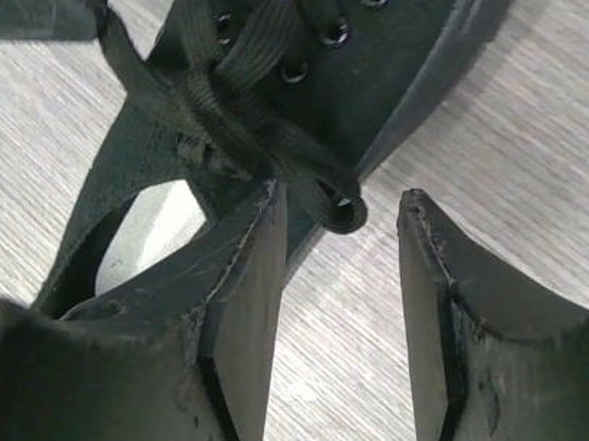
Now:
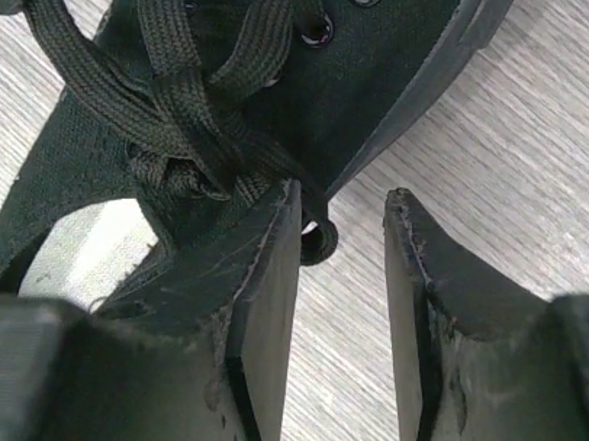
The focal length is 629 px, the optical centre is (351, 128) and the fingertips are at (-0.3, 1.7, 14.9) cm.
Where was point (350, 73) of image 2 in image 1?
[366, 67]
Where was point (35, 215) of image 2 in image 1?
[105, 197]
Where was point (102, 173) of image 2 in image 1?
[157, 158]
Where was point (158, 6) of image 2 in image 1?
[193, 16]
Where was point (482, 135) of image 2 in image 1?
[496, 124]
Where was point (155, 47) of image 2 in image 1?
[191, 49]
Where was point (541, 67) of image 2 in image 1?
[547, 58]
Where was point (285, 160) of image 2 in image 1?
[309, 143]
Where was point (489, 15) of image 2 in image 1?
[487, 10]
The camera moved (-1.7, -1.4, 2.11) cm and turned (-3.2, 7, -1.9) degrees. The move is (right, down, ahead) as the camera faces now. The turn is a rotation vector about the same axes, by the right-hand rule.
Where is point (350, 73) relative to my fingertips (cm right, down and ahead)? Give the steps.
Match in image 1: (366, 67)
Lens distortion: small
With the camera's turn undone = (366, 67) rotated by (3.2, -7, 1.9) degrees = (291, 30)
Shift in x = 291 - 350 = -59 px
Pixels from centre = 291 - 351 = -60 px
Depth = (focal length · move right - pixels from centre · move ahead) / shift = (629 · (-1.7) - (-60) · 2.11) / (-59) = (-1069.3 - (-126.6)) / (-59) = -942.7 / (-59) = 16.0 cm
Right of the camera = (x - centre x) · depth / focal length = (350 - 351) · 16.0 / 629 = 0.0 cm
Down from the camera = (y - centre y) · depth / focal length = (73 - 128) · 16.0 / 629 = -1.4 cm
Offset = (right, down, depth) - fingertips = (0.0, -1.4, 16.0) - (-0.3, 1.7, 14.9) = (0.3, -3.1, 1.1) cm
Between the fingers? no
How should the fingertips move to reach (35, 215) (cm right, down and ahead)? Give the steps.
Match in image 1: (105, 197)
Lens distortion: small
With the camera's turn undone = (105, 197) rotated by (3.2, -7, 1.9) degrees = (11, 155)
Shift in y = 155 - 215 = -60 px
Pixels from centre = 155 - 128 = 27 px
Depth = (focal length · move down - pixels from centre · move ahead) / shift = (629 · (-1.4) - 27 · 2.11) / (-60) = (-880.6 - 56.97) / (-60) = -937.57 / (-60) = 15.6 cm
Right of the camera = (x - centre x) · depth / focal length = (35 - 351) · 15.6 / 629 = -7.8 cm
Down from the camera = (y - centre y) · depth / focal length = (215 - 128) · 15.6 / 629 = 2.2 cm
Offset = (right, down, depth) - fingertips = (-7.8, 2.2, 15.6) - (-0.3, 1.7, 14.9) = (-7.5, 0.5, 0.7) cm
Between the fingers? no
